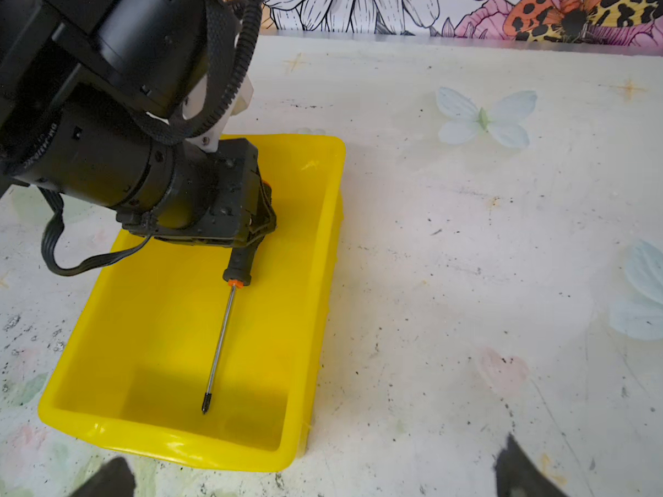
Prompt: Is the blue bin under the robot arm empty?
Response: The bin is yellow, not blue, and there's a screwdriver in it.

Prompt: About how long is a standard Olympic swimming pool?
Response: A standard Olympic swimming pool is 50 metres long.

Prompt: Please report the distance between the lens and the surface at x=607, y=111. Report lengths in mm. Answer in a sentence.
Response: The picture puts the surface at x=607, y=111 at a depth of 390 mm.

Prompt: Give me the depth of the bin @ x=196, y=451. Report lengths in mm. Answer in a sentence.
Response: Relative to the camera, the bin @ x=196, y=451 sits at a depth of 210 mm.

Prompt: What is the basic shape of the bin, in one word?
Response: Rectangular

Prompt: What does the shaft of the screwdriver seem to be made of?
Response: Metal

